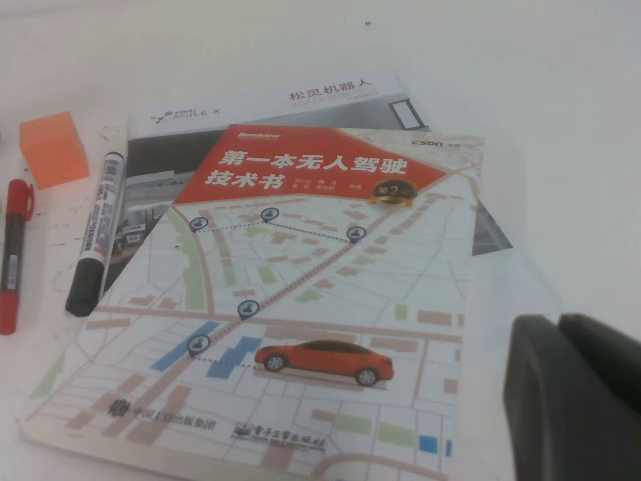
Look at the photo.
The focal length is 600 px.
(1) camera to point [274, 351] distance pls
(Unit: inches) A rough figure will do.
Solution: ~11 in.
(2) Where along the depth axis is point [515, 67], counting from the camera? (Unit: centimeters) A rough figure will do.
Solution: ~50 cm.
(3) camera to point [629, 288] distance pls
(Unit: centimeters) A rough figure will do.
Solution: ~30 cm.
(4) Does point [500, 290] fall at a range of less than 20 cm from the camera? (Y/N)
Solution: N.
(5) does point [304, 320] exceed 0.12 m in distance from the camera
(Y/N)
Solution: Y.
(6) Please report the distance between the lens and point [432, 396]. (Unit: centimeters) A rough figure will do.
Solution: ~25 cm.
